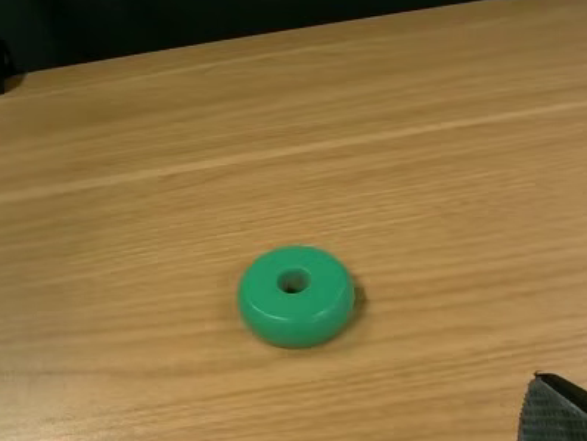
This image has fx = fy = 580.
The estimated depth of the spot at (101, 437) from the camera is 25.1 centimetres.
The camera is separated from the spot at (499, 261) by 31.6 centimetres.
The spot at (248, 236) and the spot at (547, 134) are 22.1 centimetres apart.
